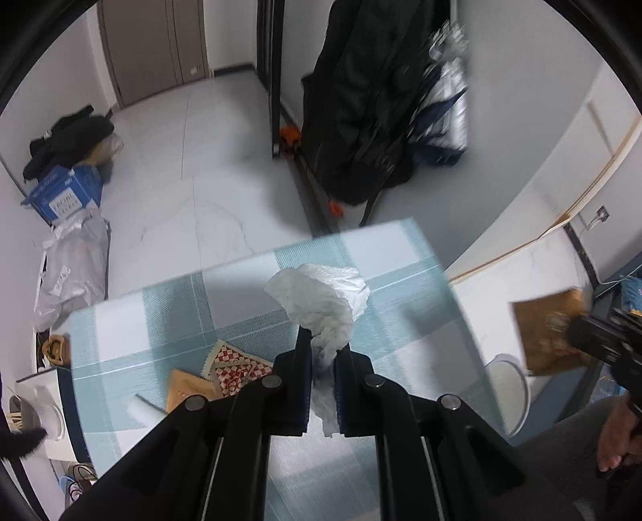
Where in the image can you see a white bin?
(507, 384)

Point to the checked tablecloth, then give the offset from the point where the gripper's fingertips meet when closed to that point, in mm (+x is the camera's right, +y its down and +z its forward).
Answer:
(401, 256), offset (88, -54, 129)

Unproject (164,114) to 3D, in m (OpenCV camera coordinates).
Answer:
(-1.029, -1.048, 1.122)

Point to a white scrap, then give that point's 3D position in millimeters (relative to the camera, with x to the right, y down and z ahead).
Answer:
(147, 410), at (-163, 128, 161)

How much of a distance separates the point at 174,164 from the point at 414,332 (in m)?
1.139

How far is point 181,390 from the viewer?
0.573 ft

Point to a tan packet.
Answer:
(185, 391)

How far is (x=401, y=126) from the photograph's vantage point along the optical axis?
11.77 inches

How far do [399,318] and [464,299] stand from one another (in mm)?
622

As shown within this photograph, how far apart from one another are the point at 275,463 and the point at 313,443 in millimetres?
38

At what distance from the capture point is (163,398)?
6.68 inches

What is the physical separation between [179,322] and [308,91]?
46.7 cm

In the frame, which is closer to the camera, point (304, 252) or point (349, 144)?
point (304, 252)

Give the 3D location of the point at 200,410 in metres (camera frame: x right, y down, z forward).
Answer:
(-0.037, 0.042, 0.061)

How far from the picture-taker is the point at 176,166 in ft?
2.895

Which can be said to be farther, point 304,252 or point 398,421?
point 304,252

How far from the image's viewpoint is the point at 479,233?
327mm

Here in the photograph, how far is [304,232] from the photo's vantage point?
0.778 metres

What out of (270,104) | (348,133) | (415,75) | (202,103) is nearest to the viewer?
(415,75)

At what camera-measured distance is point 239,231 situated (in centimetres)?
75.7

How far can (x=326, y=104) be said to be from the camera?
0.303 metres
